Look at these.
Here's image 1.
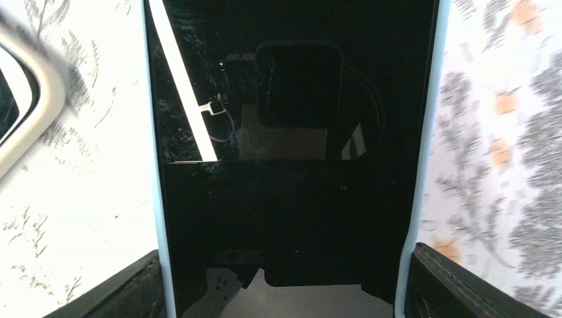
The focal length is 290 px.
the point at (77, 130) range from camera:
11.0 cm.
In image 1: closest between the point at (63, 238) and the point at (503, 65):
The point at (63, 238).
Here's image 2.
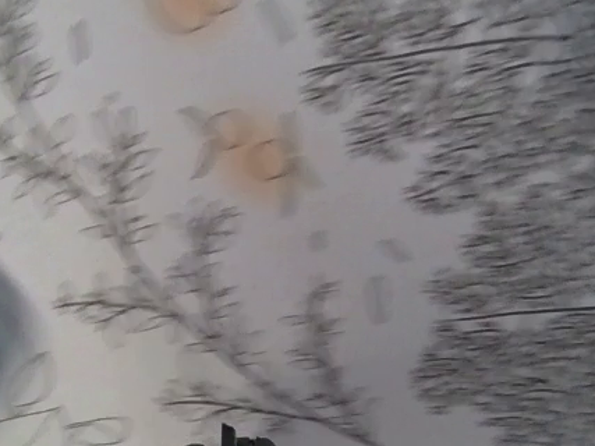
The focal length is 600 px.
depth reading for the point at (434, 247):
11.4 cm.
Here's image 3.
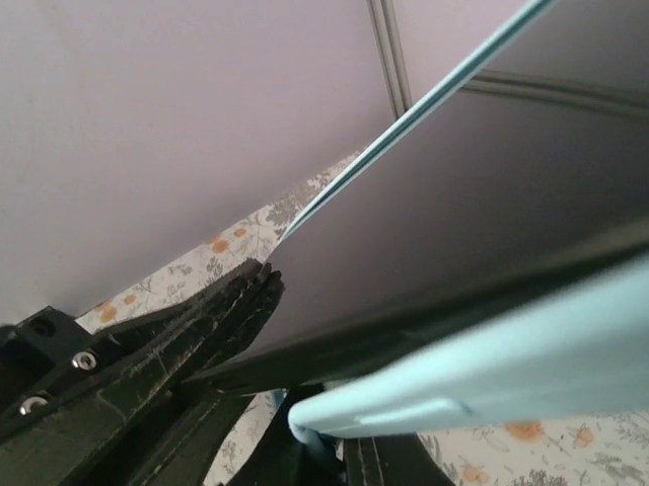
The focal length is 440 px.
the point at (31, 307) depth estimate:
73.2 cm.
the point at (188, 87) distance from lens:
65.4 cm.
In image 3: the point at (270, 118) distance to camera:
74.0 cm.
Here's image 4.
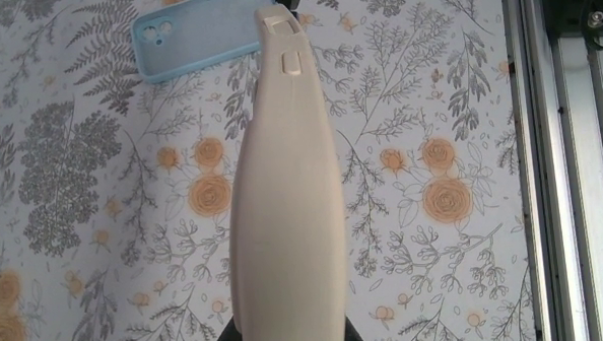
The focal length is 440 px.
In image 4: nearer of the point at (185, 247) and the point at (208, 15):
The point at (185, 247).
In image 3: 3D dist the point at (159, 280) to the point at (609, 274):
72.7 cm.
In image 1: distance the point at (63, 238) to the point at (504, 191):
22.6 cm.
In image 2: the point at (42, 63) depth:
9.5 cm.
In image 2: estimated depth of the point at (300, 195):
10.7 cm.
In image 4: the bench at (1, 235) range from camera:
39.4 cm.
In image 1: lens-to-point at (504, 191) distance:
16.5 cm.
